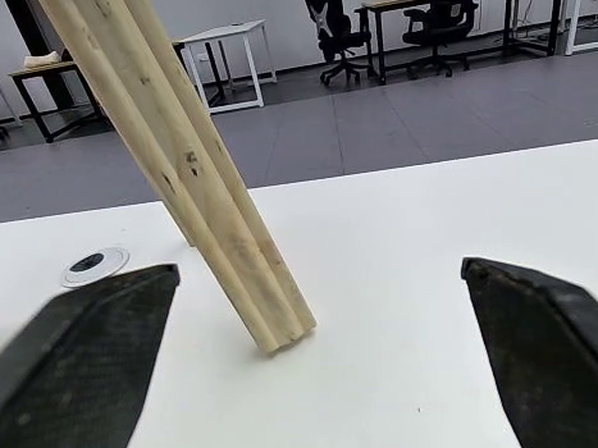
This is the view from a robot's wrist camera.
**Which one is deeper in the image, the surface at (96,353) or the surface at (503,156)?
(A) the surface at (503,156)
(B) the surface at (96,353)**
(A) the surface at (503,156)

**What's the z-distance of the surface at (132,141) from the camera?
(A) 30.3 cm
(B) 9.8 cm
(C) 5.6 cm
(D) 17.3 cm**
(D) 17.3 cm

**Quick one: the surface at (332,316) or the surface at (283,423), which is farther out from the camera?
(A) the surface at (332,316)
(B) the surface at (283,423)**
(A) the surface at (332,316)

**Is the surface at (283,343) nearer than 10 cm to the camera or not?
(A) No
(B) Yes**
(A) No

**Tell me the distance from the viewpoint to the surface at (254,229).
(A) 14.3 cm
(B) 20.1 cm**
(B) 20.1 cm

